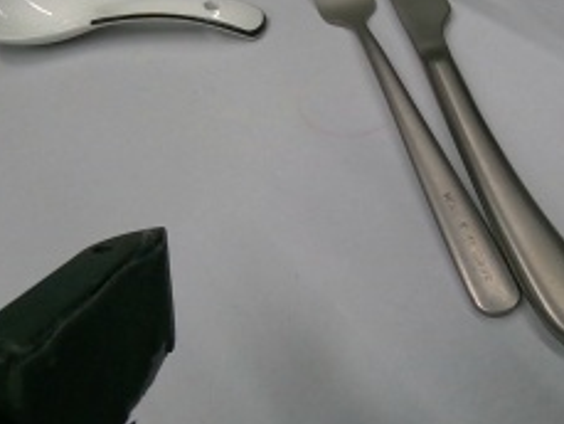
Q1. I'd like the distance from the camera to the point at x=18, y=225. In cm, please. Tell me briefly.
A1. Maybe 18.8 cm.

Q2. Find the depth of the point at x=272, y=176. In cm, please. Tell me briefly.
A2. The camera is 17.4 cm from the point at x=272, y=176.

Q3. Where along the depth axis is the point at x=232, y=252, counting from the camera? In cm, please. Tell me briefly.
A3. 16.0 cm or so.

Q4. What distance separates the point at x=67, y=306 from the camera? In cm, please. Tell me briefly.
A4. 6.5 cm, roughly.

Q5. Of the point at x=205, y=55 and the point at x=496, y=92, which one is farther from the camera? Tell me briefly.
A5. It would be the point at x=205, y=55.

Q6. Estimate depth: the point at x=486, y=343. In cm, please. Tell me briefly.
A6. 12.5 cm, roughly.

